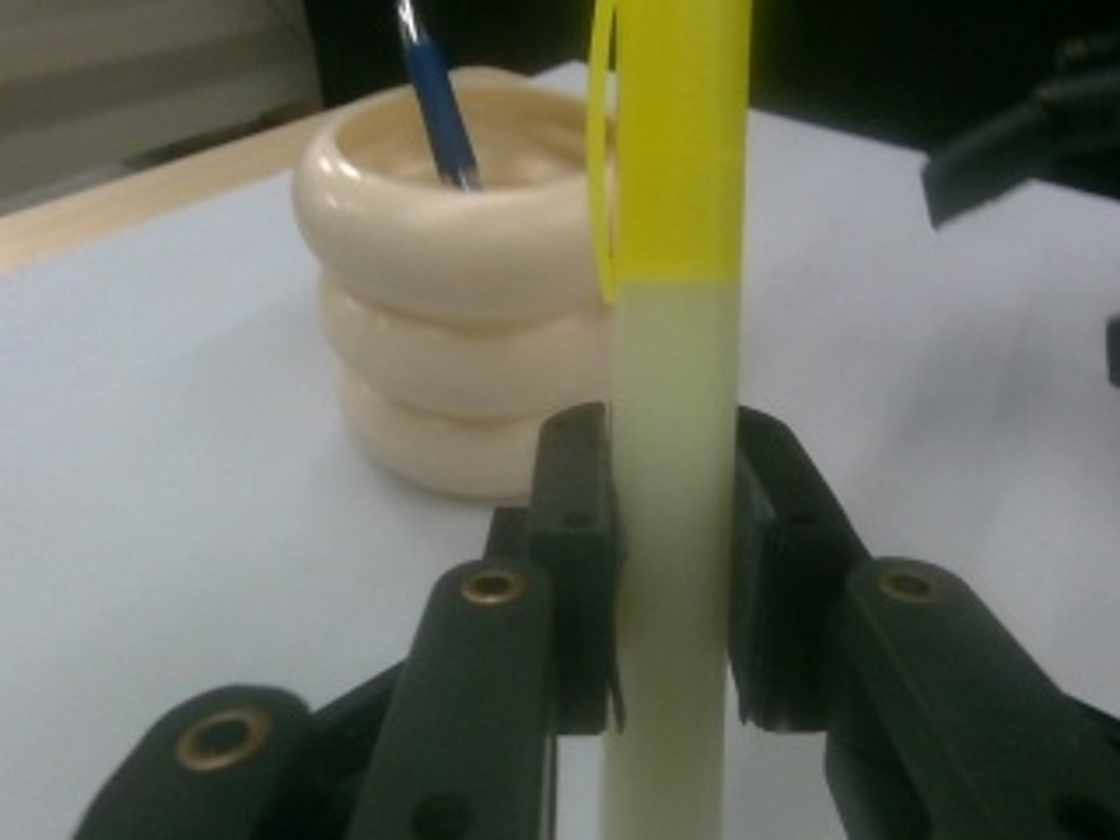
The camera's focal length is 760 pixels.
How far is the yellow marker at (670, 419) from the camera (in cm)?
9.0
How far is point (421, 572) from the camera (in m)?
0.22
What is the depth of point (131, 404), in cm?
26.4
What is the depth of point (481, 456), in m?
0.22
